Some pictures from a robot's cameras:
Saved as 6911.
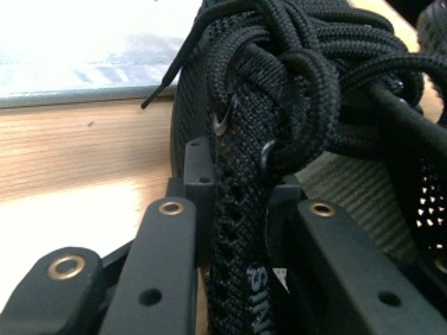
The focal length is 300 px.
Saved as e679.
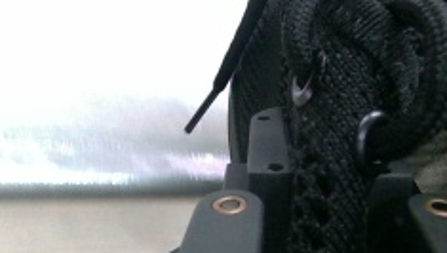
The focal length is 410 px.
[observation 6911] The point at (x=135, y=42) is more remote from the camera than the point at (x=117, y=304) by 17 centimeters.
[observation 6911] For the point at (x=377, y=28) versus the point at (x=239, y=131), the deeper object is the point at (x=377, y=28).
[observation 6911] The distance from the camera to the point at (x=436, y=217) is 9 centimeters.
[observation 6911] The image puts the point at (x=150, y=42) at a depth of 22 centimeters.
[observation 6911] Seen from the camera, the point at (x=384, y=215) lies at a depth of 11 centimeters.
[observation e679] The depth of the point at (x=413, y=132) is 7 centimeters.
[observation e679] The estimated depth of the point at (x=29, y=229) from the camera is 33 centimeters.
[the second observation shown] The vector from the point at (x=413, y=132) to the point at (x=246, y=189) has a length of 4 centimeters.
